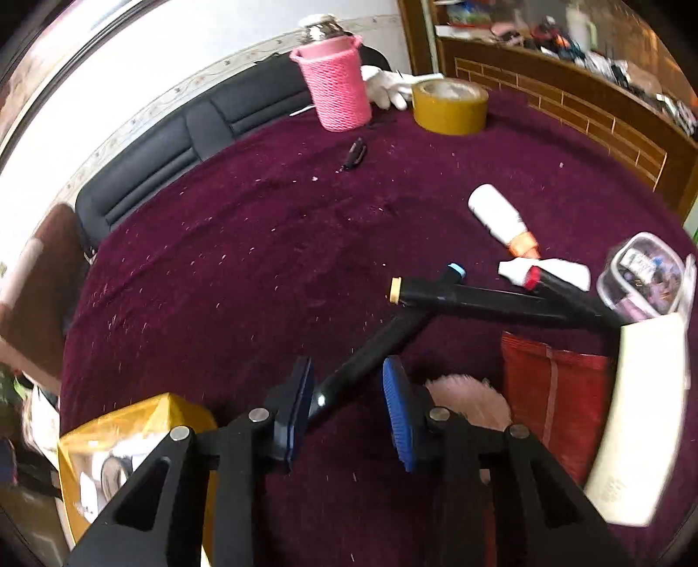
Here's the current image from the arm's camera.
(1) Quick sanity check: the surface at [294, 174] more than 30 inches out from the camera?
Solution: No
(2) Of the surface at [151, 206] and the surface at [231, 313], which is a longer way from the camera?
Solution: surface at [151, 206]
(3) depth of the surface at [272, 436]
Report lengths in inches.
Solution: 3
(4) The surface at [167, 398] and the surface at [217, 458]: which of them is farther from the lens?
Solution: surface at [167, 398]
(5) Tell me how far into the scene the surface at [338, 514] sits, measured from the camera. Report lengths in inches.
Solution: 4
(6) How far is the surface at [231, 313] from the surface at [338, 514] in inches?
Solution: 6
